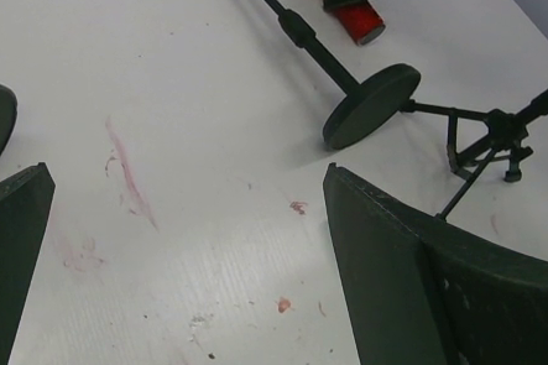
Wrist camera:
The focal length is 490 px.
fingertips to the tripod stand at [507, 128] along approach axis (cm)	20.4
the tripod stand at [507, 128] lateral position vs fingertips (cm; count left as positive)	-29.2
